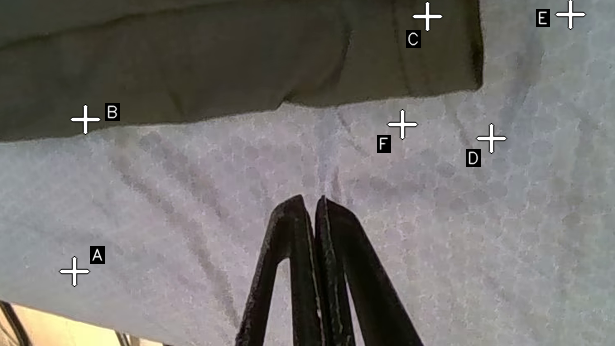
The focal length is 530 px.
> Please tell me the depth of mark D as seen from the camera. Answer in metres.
approximately 0.195 m
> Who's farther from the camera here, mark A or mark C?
mark A
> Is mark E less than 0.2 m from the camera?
yes
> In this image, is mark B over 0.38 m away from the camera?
no
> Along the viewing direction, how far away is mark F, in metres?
approximately 0.204 m
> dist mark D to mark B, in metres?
approximately 0.172 m
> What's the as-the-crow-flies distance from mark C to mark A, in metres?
approximately 0.264 m
